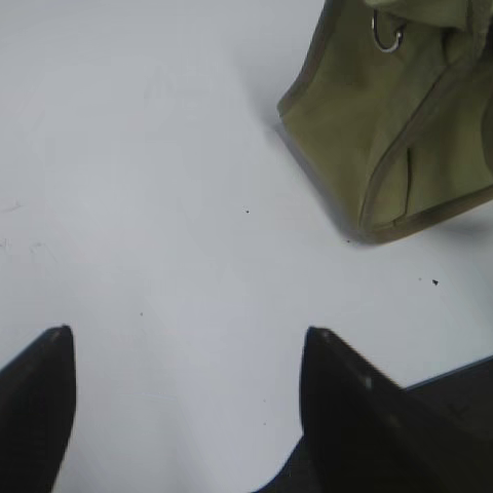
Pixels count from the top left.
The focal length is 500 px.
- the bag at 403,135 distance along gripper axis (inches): 8.9
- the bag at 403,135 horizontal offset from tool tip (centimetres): right by 14.1
